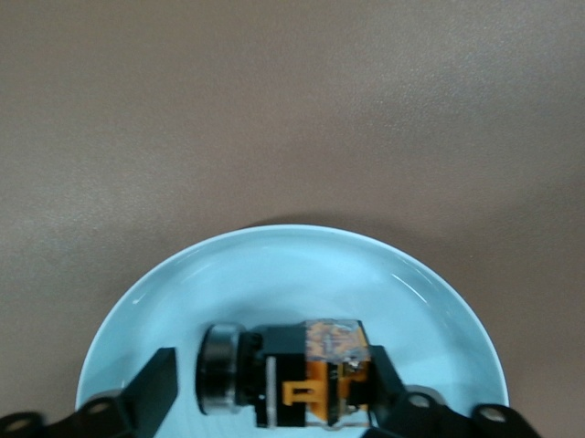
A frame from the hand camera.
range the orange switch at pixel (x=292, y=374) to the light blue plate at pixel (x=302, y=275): 4.4 cm
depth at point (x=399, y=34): 14.5 cm
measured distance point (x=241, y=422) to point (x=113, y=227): 11.1 cm
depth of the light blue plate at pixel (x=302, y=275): 15.9 cm
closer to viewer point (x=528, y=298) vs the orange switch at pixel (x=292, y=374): The orange switch at pixel (x=292, y=374)
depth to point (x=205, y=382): 13.3 cm
